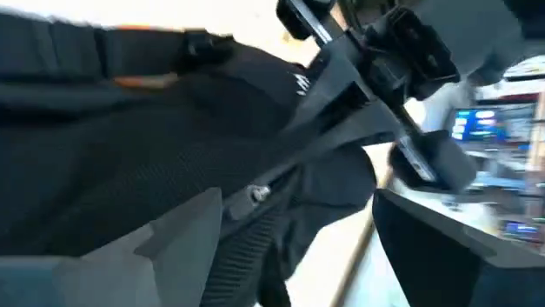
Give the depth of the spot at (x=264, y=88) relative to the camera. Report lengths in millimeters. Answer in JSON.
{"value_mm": 232}
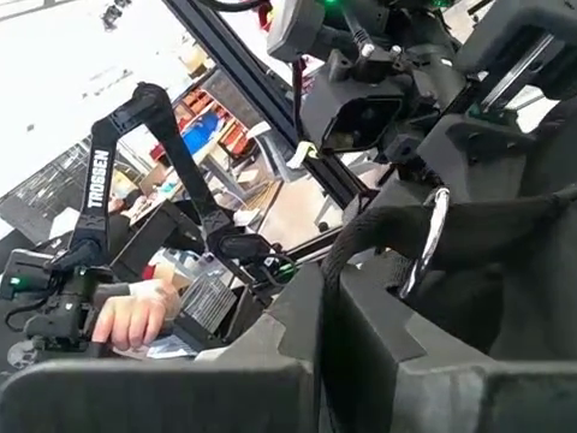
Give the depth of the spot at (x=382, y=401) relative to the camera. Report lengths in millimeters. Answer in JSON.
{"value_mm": 64}
